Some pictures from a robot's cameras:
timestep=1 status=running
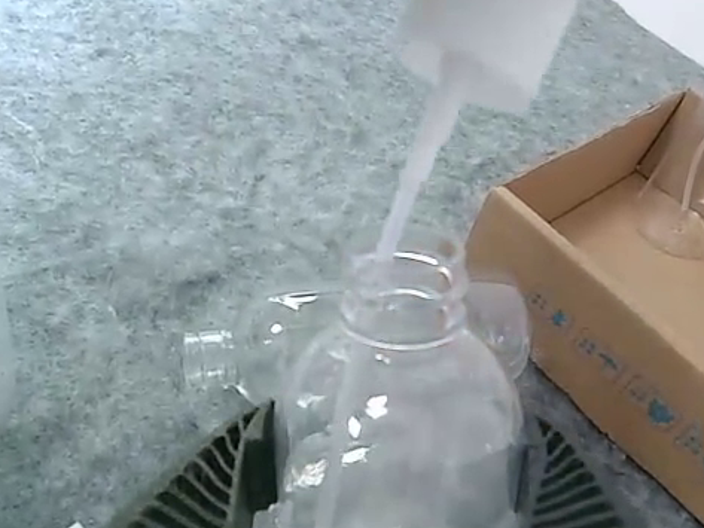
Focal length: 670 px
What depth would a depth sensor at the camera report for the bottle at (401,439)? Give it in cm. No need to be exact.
around 12 cm

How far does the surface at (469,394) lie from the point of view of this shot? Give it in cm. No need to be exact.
around 12 cm

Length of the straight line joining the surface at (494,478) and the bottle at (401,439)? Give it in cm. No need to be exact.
around 2 cm

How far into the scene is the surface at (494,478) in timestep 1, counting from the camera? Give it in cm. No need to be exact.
around 12 cm

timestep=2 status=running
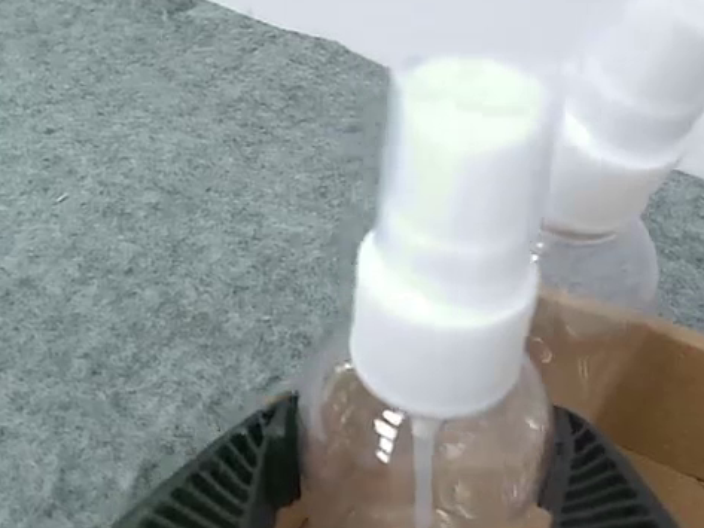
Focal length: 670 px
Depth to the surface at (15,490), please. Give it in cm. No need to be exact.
around 19 cm

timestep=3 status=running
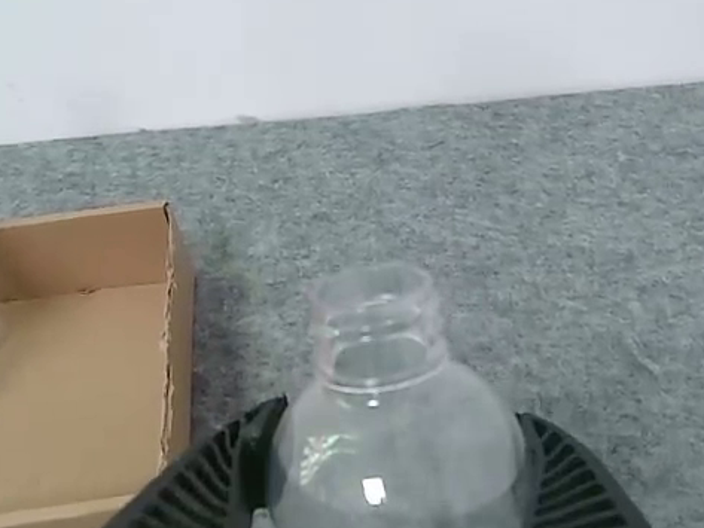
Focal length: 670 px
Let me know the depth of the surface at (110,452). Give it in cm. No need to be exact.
around 30 cm

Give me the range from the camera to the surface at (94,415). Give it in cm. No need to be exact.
around 32 cm

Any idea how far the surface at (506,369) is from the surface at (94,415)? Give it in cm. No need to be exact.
around 20 cm

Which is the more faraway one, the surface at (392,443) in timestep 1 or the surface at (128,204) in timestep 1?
the surface at (128,204) in timestep 1

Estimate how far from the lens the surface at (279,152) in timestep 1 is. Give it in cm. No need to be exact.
around 33 cm

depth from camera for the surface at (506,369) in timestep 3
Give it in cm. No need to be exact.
around 32 cm

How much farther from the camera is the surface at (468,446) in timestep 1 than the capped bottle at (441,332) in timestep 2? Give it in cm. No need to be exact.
4 cm

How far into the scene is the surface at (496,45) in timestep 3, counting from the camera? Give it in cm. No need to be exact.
around 45 cm

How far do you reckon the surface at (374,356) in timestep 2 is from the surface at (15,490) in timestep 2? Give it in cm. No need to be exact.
around 16 cm

